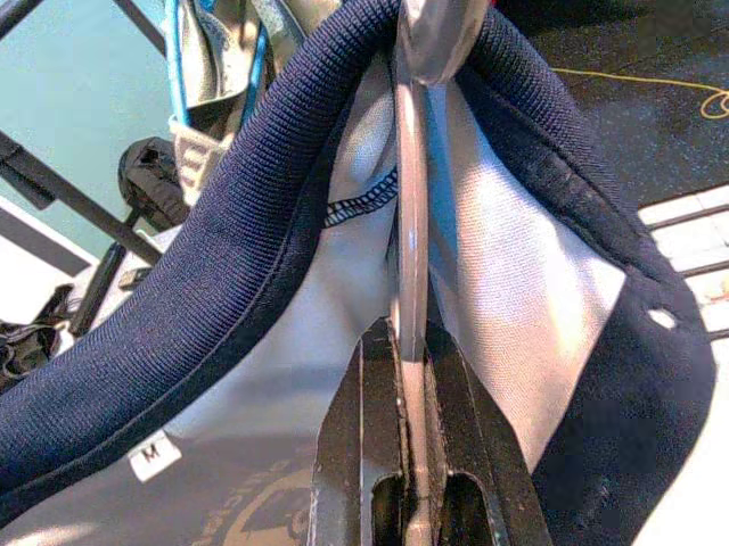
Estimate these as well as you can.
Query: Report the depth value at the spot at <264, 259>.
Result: Roughly 95 millimeters.
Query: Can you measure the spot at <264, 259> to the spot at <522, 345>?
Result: Roughly 68 millimeters.
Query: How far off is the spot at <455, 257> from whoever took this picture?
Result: Roughly 119 millimeters.
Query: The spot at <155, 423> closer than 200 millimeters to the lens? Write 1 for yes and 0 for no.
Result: 1
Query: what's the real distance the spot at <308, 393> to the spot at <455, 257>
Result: Roughly 51 millimeters.
